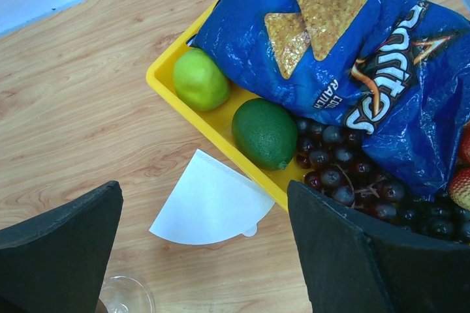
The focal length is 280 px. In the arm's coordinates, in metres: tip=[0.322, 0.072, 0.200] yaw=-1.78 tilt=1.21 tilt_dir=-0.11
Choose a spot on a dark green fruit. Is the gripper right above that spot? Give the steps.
Dark green fruit: at (265, 132)
Spot straight below the gripper: (243, 219)
Error right in the image ≈ 0.035 m
Error up in the image ≈ 0.077 m
Image right, in the arm's axes = (cos(yaw), sin(yaw)) = (cos(-1.78), sin(-1.78)) = (-0.208, -0.978)
Image up, in the arm's axes = (-sin(yaw), cos(yaw)) = (0.978, -0.208)
Move = error right × image right + error up × image up = 0.035 × (-0.208, -0.978) + 0.077 × (0.978, -0.208) = (0.068, -0.050) m
Target = tip + move = (0.322, 0.072) + (0.068, -0.050) = (0.390, 0.022) m
Length of the move = √(0.068² + (-0.050)²) = 0.084 m
Lined up (within 0.02 m)? 0.084 ≥ 0.02, so no
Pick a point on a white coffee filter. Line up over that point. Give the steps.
White coffee filter: at (212, 205)
Spot straight below the gripper: (243, 219)
Error right in the image ≈ -0.036 m
Error up in the image ≈ 0.018 m
Image right, in the arm's axes = (cos(yaw), sin(yaw)) = (cos(-1.78), sin(-1.78)) = (-0.208, -0.978)
Image up, in the arm's axes = (-sin(yaw), cos(yaw)) = (0.978, -0.208)
Move = error right × image right + error up × image up = -0.036 × (-0.208, -0.978) + 0.018 × (0.978, -0.208) = (0.025, 0.031) m
Target = tip + move = (0.322, 0.072) + (0.025, 0.031) = (0.347, 0.103) m
Length of the move = √(0.025² + 0.031²) = 0.040 m
Lined up before moving (within 0.02 m)? 0.040 ≥ 0.02, so no
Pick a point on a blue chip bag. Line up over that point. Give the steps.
Blue chip bag: at (355, 72)
Spot straight below the gripper: (243, 219)
Error right in the image ≈ 0.115 m
Error up in the image ≈ 0.110 m
Image right, in the arm's axes = (cos(yaw), sin(yaw)) = (cos(-1.78), sin(-1.78)) = (-0.208, -0.978)
Image up, in the arm's axes = (-sin(yaw), cos(yaw)) = (0.978, -0.208)
Move = error right × image right + error up × image up = 0.115 × (-0.208, -0.978) + 0.110 × (0.978, -0.208) = (0.084, -0.135) m
Target = tip + move = (0.322, 0.072) + (0.084, -0.135) = (0.406, -0.063) m
Length of the move = √(0.084² + (-0.135)²) = 0.159 m
Lined up before moving (within 0.02 m)? 0.159 ≥ 0.02, so no
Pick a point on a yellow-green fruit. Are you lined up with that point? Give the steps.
Yellow-green fruit: at (200, 80)
Spot straight below the gripper: (243, 219)
Error right in the image ≈ -0.031 m
Error up in the image ≈ 0.144 m
Image right, in the arm's axes = (cos(yaw), sin(yaw)) = (cos(-1.78), sin(-1.78)) = (-0.208, -0.978)
Image up, in the arm's axes = (-sin(yaw), cos(yaw)) = (0.978, -0.208)
Move = error right × image right + error up × image up = -0.031 × (-0.208, -0.978) + 0.144 × (0.978, -0.208) = (0.147, 0.000) m
Target = tip + move = (0.322, 0.072) + (0.147, 0.000) = (0.469, 0.072) m
Length of the move = √(0.147² + 0.000²) = 0.147 m
Lined up (within 0.02 m)? 0.147 ≥ 0.02, so no
